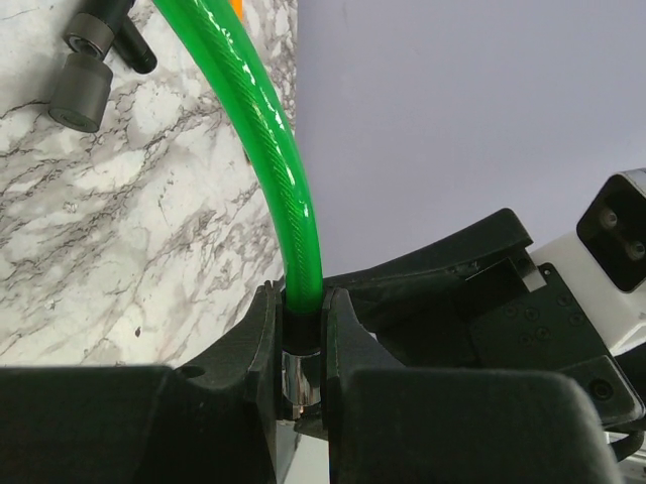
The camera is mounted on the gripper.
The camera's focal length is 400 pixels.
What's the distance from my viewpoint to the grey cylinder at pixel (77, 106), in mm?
Maybe 232 millimetres.
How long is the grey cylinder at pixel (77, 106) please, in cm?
4.5 centimetres, roughly.
